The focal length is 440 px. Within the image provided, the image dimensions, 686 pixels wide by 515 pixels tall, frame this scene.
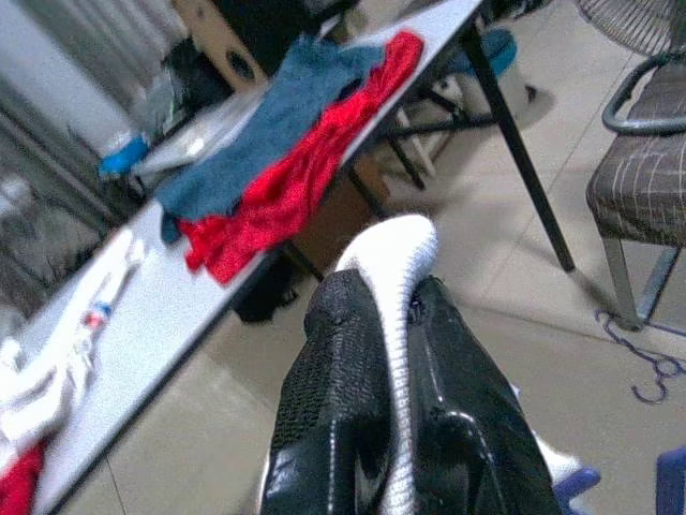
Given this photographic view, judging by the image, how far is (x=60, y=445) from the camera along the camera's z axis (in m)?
0.498

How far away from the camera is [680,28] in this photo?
2.316 feet

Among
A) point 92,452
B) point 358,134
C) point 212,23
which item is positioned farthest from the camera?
point 212,23

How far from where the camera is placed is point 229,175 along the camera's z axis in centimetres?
62.8

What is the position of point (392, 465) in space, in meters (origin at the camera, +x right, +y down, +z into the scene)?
(0.007, 0.031, 0.065)

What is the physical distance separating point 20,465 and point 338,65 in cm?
67.5

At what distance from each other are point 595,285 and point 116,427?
0.998 metres

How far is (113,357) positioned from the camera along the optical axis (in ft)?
1.877

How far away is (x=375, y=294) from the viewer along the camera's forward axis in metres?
0.077

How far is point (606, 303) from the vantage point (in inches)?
37.87

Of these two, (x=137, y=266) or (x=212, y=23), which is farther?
(x=212, y=23)

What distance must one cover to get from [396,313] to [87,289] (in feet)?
2.604

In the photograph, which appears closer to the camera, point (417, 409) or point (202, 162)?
point (417, 409)

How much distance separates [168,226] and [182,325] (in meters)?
0.234

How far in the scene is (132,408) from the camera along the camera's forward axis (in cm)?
46.3

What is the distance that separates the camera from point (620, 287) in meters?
0.815

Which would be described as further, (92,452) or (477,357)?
(92,452)

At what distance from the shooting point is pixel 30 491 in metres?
0.443

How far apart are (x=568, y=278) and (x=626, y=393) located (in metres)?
0.309

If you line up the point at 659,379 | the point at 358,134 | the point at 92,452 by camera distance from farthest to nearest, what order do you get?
the point at 659,379 → the point at 358,134 → the point at 92,452

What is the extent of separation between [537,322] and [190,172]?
2.726 ft

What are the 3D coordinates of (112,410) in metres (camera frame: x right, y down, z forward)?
(-0.257, 0.167, 0.484)

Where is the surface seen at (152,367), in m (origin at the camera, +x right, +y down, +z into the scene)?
(-0.217, 0.122, 0.496)
